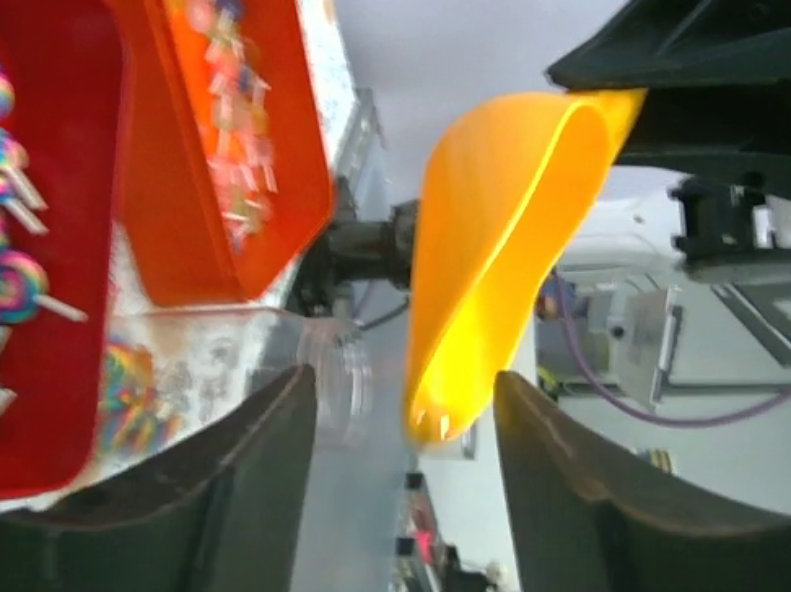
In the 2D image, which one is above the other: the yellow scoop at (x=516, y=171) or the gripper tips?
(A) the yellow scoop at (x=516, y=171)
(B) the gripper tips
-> (A)
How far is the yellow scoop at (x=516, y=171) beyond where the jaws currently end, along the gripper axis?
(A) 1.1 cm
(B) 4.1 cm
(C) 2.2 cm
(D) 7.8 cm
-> (B)
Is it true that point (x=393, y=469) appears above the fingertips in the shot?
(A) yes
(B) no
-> (B)
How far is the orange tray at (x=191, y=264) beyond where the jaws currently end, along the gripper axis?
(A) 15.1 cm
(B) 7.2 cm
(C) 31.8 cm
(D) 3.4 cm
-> (A)
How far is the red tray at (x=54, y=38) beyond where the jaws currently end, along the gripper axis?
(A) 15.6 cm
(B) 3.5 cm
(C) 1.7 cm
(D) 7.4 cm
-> (A)
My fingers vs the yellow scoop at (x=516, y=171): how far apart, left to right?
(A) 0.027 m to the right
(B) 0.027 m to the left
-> (A)
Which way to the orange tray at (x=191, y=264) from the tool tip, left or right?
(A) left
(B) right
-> (A)
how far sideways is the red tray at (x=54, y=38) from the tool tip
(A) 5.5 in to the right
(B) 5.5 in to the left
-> (B)
